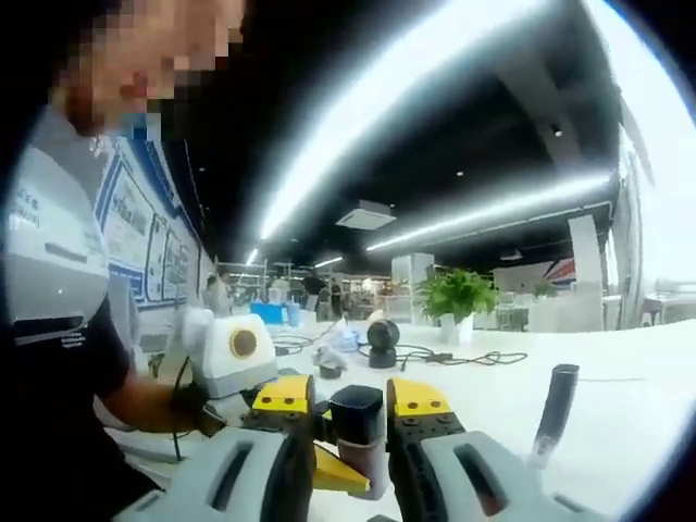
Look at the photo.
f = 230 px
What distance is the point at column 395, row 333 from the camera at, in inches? About 24.9 in.
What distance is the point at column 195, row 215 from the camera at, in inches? About 135.5 in.
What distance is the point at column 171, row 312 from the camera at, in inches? About 101.8 in.
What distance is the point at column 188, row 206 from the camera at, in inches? About 118.2 in.
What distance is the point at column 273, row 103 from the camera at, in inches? About 65.6 in.
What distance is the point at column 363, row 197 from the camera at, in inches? About 146.2 in.
